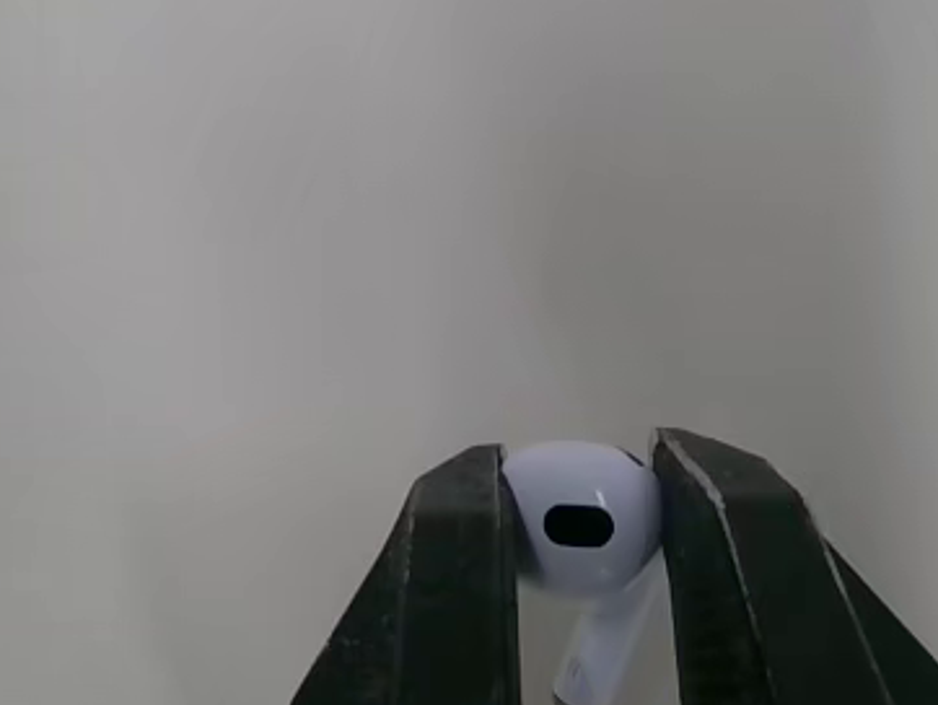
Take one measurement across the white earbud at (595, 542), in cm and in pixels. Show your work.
Physical size ~ 2.4 cm
Endpoints: (573, 445), (624, 672)
Size in the image = sqrt((624 - 573)**2 + (672 - 445)**2) = 233 px
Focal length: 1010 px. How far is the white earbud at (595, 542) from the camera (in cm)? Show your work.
Distance from the camera = focal length * physical size / size in the image = 1010 * 2.4 / 233 = 10.4 cm
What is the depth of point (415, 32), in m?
0.115
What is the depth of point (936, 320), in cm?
12.1
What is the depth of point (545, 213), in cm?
11.7
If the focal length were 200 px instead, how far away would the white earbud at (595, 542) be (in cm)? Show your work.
Distance from the camera = focal length * physical size / size in the image = 200 * 2.4 / 233 = 2.1 cm
